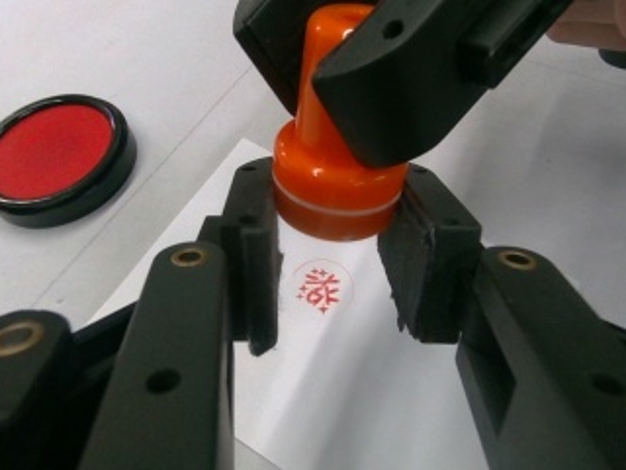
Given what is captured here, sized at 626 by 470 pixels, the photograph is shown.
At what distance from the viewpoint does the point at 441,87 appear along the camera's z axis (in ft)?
0.209

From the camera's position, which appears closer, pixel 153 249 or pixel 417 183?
pixel 417 183

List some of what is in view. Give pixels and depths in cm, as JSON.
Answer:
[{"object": "red imprint", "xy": [323, 288], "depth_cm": 15.7}, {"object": "white sheet", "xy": [357, 392], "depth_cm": 13.8}, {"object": "stamp", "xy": [331, 190], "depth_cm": 7.9}]

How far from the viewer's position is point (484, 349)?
0.262 feet

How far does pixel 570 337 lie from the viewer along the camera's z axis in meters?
0.061

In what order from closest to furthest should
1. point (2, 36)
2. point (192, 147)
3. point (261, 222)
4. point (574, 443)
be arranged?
point (574, 443), point (261, 222), point (192, 147), point (2, 36)

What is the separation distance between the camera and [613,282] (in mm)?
153

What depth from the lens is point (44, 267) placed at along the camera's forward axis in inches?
6.60

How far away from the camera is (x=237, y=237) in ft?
0.230

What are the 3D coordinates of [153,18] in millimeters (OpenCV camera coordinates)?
(-96, -131, 253)

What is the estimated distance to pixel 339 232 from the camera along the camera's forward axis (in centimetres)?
8.7

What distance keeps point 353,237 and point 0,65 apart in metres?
0.259

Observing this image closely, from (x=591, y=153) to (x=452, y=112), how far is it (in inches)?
5.92

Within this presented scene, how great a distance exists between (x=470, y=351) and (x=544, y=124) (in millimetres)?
152

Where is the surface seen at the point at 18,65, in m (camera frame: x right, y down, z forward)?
(-0.169, -0.097, 0.237)

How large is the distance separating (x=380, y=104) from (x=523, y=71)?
18.9cm

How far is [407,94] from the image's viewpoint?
0.060 m

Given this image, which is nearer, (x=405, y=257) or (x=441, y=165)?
(x=405, y=257)
